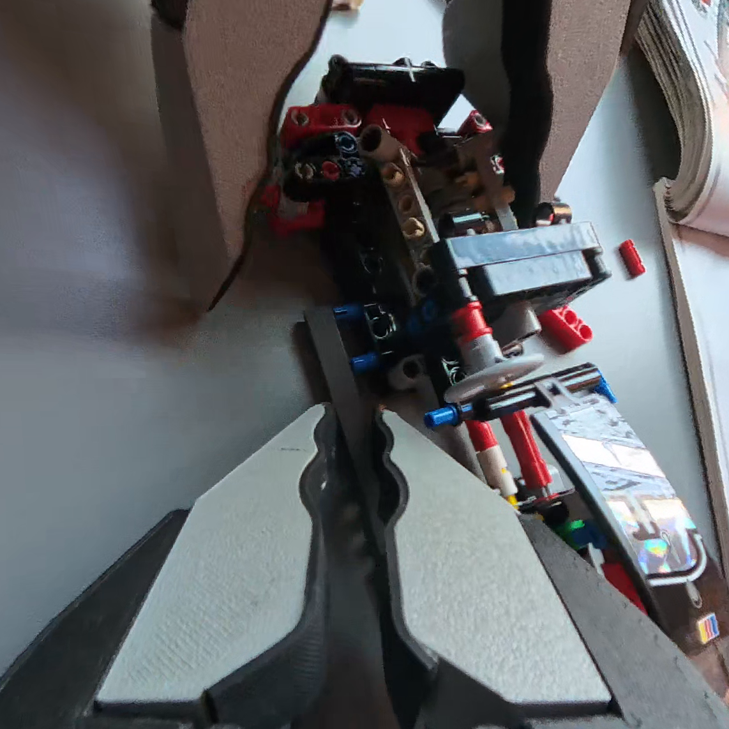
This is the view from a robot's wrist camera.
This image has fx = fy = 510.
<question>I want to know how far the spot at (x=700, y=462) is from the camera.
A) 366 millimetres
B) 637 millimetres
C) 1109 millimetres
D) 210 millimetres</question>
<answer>D</answer>
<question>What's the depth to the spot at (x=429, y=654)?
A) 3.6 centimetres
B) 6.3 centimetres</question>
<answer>B</answer>
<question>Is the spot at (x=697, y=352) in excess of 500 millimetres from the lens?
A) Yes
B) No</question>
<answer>B</answer>
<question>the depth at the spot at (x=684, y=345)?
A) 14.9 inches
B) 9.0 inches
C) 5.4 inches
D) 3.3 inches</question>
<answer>B</answer>
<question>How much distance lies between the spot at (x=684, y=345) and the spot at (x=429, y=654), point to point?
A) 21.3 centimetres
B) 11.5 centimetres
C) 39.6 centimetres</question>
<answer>A</answer>
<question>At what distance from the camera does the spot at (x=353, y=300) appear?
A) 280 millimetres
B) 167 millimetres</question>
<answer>B</answer>
